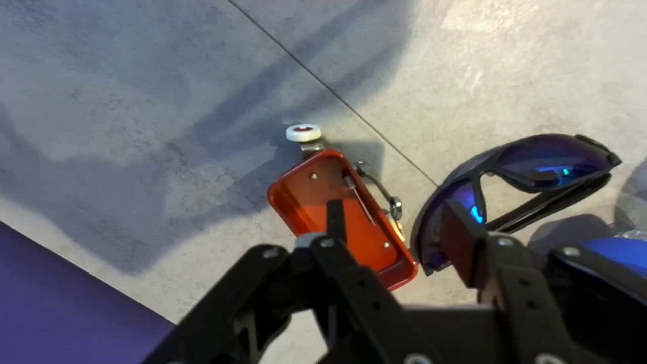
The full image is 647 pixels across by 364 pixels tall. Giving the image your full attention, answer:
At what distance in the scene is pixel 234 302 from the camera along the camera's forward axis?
96mm

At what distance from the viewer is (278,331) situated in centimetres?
12.0

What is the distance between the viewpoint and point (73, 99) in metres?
0.23

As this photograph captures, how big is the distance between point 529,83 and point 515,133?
0.03 metres

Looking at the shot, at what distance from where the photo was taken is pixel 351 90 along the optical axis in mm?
223

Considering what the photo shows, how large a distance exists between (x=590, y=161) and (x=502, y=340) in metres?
0.18

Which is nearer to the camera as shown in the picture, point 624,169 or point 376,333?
point 376,333

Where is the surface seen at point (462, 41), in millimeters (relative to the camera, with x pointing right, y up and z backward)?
(77, 81, -210)

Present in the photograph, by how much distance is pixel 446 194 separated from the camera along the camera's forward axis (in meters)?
0.24

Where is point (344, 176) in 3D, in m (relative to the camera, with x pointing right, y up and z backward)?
(0.011, 0.005, -0.228)

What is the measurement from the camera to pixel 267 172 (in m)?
0.25

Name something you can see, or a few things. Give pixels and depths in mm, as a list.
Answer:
- rivets (313, 175): 232 mm
- red toy cart (362, 230): 245 mm

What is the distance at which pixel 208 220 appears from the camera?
0.859 ft

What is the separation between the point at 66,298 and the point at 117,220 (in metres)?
0.07

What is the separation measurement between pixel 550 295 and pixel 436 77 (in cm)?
15.5

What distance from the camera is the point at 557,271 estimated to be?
116 millimetres

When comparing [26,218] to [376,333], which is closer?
[376,333]

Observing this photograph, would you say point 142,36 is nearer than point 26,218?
Yes
